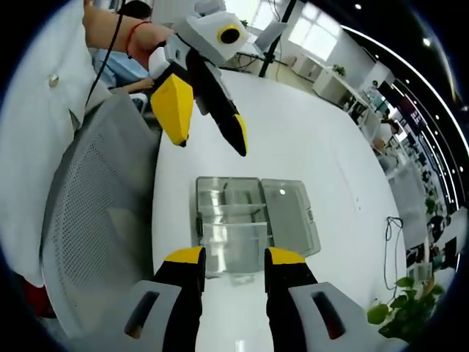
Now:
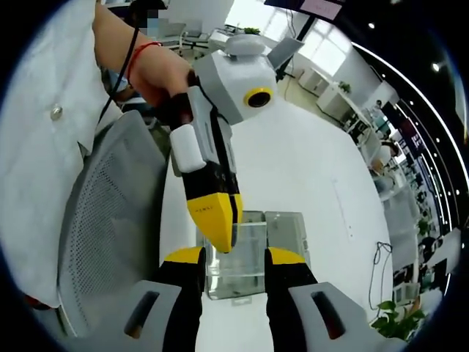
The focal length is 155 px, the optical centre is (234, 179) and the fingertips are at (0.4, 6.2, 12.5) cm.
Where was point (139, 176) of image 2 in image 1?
[130, 155]
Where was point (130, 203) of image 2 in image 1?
[122, 182]
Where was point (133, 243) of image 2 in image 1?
[126, 225]
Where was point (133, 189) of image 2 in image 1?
[124, 168]
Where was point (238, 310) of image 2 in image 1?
[239, 291]
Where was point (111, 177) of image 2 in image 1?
[101, 153]
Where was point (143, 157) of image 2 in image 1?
[134, 136]
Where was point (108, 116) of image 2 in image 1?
[98, 94]
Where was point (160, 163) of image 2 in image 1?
[151, 144]
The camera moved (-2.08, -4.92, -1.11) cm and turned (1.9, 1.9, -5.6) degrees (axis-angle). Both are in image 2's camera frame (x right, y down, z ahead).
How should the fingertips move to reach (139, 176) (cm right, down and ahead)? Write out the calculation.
Match in image 1: (130, 155)
Lens distortion: too large to triangulate
Estimated depth ≈ 24.4 cm
Right of the camera ≈ -17.3 cm
Down from the camera ≈ -0.6 cm
From the fingertips = (right, down, depth) − fingertips = (-17.3, -0.6, 24.4) − (0.4, 6.2, 12.5) = (-17.7, -6.8, 11.9) cm
Between the fingers? no
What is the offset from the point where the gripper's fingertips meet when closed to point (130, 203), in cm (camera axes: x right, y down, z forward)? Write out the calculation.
Match in image 1: (122, 182)
Lens distortion: too large to triangulate
Estimated depth ≈ 21.9 cm
Right of the camera ≈ -17.7 cm
Down from the camera ≈ 4.1 cm
From the fingertips = (right, down, depth) − fingertips = (-17.7, 4.1, 21.9) − (0.4, 6.2, 12.5) = (-18.1, -2.1, 9.4) cm
Between the fingers? no
